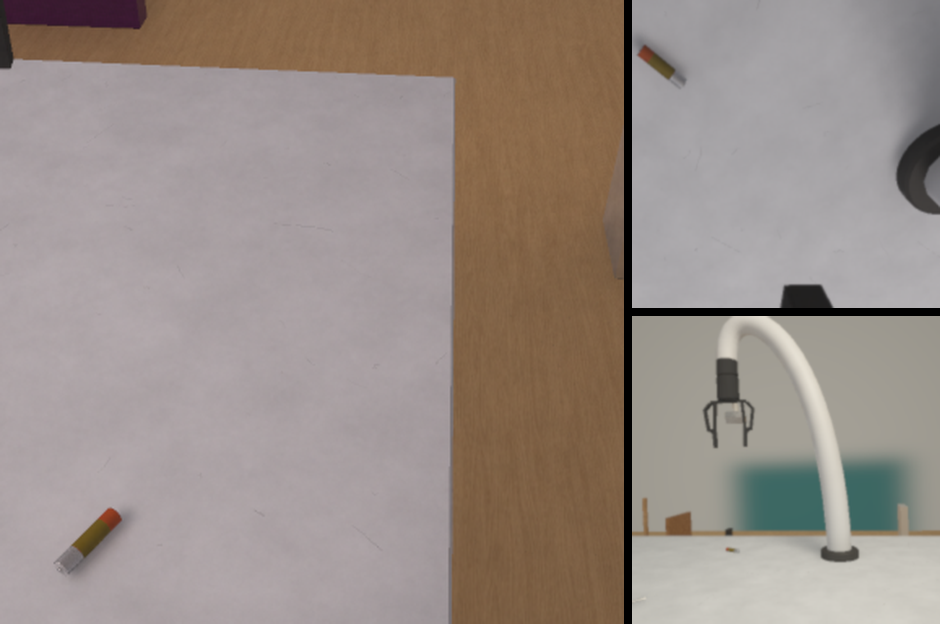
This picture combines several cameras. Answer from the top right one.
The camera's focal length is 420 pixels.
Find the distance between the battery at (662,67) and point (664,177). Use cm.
About 10.5 cm.
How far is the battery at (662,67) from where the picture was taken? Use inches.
Maybe 13.1 in.
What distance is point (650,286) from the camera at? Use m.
0.434 m, roughly.
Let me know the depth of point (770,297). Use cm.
Looks like 47.7 cm.
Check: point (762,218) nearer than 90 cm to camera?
yes
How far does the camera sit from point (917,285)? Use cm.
Roughly 51.2 cm.
